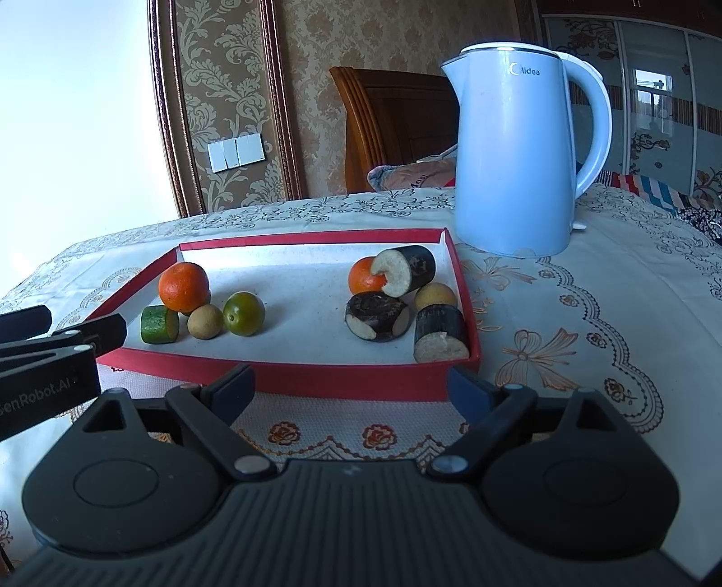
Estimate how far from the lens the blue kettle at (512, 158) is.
Around 11.7 in.
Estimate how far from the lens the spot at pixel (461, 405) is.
Around 4.2 in.
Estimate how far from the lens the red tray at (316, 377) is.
Around 7.1 in.
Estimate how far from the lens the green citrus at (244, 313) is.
Around 9.5 in.
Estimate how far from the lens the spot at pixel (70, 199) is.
Around 27.4 in.
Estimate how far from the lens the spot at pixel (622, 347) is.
Around 7.3 in.
